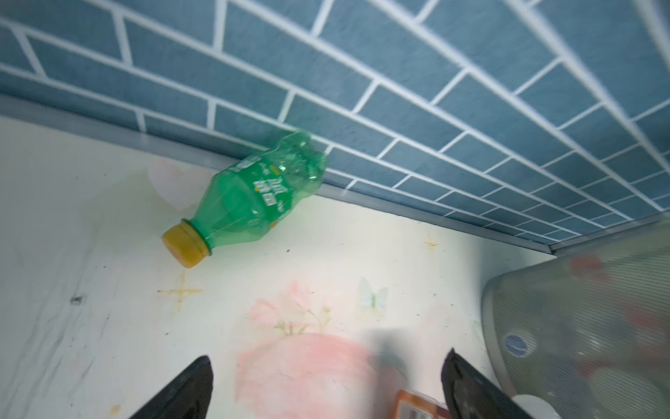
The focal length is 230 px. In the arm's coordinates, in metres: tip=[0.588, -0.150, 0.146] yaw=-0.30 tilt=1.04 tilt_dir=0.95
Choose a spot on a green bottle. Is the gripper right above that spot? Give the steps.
Green bottle: pixel (254, 192)
Spot straight below the gripper: (249, 365)
Error right in the picture ≈ -0.027 m (measured in the arm's xy plane; from this camera angle, the point appears right of the landing spot)
Error up in the picture ≈ 0.113 m
Picture right, in the arm's axes = (cos(yaw), sin(yaw)) = (cos(-0.30), sin(-0.30)) = (0.955, -0.296)
Picture up, in the arm's axes = (-sin(yaw), cos(yaw)) = (0.296, 0.955)
Move = error right × picture right + error up × picture up = -0.027 × (0.955, -0.296) + 0.113 × (0.296, 0.955) = (0.008, 0.116) m
Goal = tip + move = (0.588, -0.150) + (0.008, 0.116) = (0.596, -0.034) m
Length of the move = √(0.008² + 0.116²) = 0.116 m
Lined up (within 0.02 m)? 0.116 ≥ 0.02, so no
